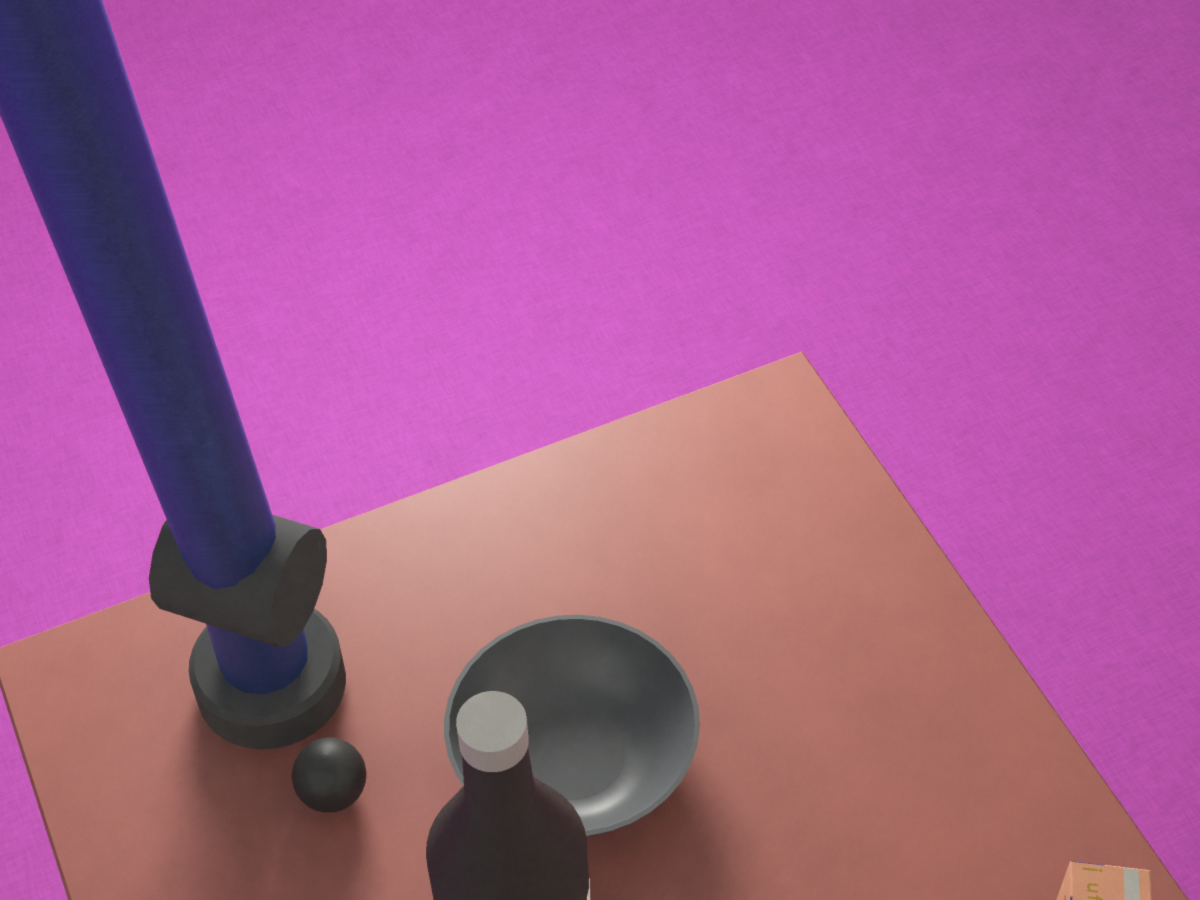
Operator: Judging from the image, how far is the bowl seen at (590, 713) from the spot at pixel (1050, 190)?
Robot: approx. 1.53 m
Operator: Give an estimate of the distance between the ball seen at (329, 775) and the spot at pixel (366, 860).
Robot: approx. 0.05 m
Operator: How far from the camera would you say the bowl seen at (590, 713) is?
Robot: approx. 1.20 m
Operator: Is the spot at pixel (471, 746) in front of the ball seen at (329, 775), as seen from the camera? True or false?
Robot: true
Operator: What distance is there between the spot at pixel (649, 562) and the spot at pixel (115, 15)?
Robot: approx. 1.80 m
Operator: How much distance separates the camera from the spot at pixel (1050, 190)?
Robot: approx. 2.53 m
